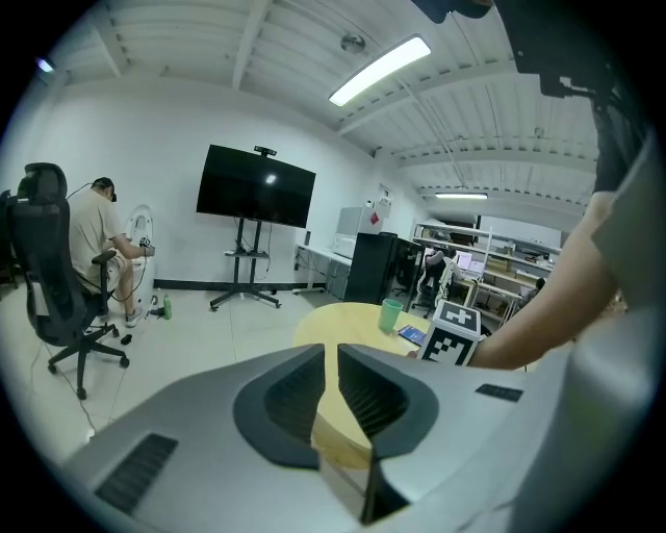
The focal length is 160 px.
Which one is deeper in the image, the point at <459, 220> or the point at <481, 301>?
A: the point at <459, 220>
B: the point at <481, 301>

A

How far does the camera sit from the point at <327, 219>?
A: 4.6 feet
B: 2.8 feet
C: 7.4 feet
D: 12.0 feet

D

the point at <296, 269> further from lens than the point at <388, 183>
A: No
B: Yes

A

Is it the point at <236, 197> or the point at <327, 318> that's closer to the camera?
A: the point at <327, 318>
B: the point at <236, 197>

A

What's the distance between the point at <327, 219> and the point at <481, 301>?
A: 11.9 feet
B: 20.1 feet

B

